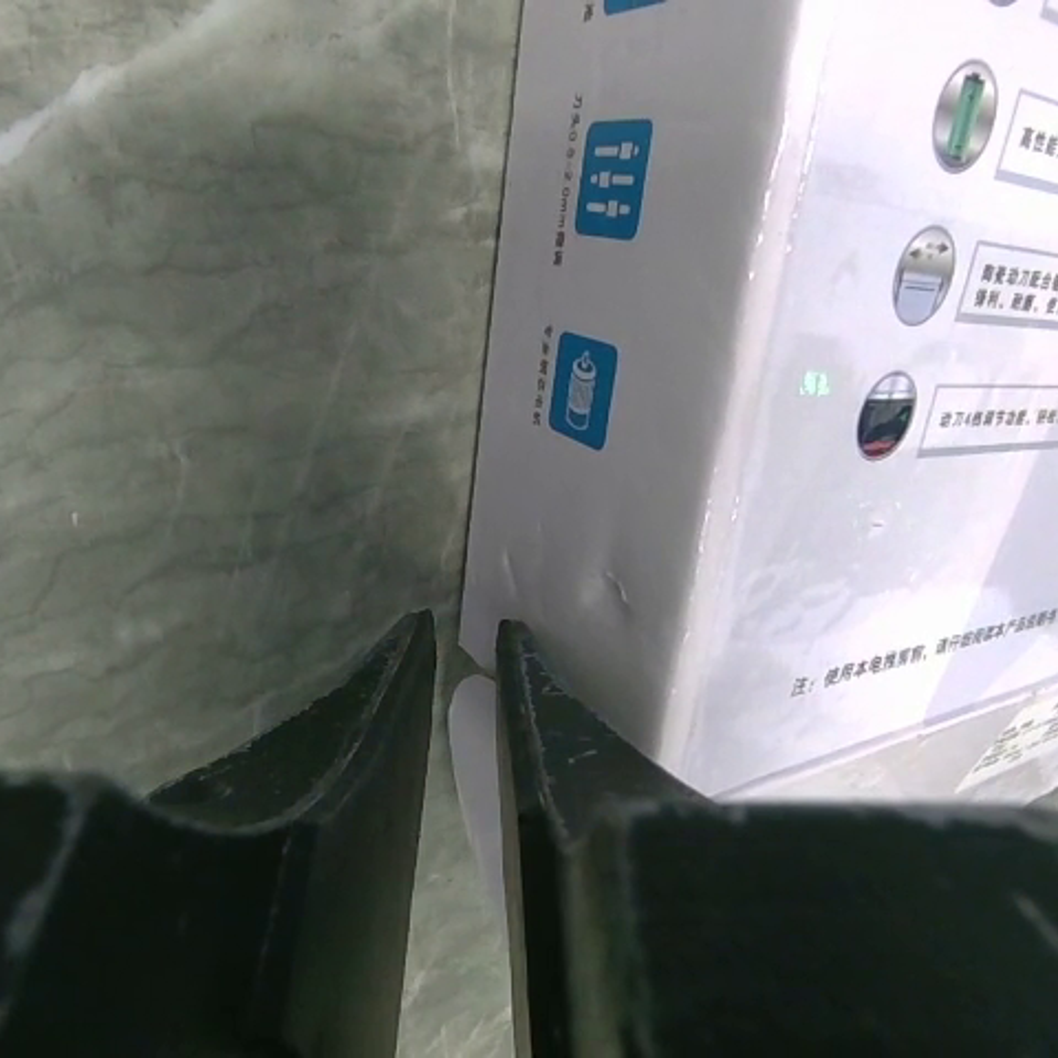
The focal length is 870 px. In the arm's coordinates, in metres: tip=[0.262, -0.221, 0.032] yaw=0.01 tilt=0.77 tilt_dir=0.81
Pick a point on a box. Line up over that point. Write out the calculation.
Box: pixel (847, 391)
Going straight down, the gripper lands at: (407, 593)
Gap right in the image ≈ 0.036 m
Gap up in the image ≈ 0.046 m
Image right, in the arm's axes = (cos(yaw), sin(yaw)) = (cos(0.01), sin(0.01)) = (1.000, 0.010)
Image up, in the arm's axes = (-sin(yaw), cos(yaw)) = (-0.010, 1.000)
Move = gap right * image right + gap up * image up = 0.036 * (1.000, 0.010) + 0.046 * (-0.010, 1.000) = (0.036, 0.046) m
New position = tip + move = (0.262, -0.221) + (0.036, 0.046) = (0.298, -0.175) m
Distance to move = sqrt(0.036^2 + 0.046^2) = 0.058 m
Lined up before the move (within 0.02 m)? 0.058 >= 0.02, so no
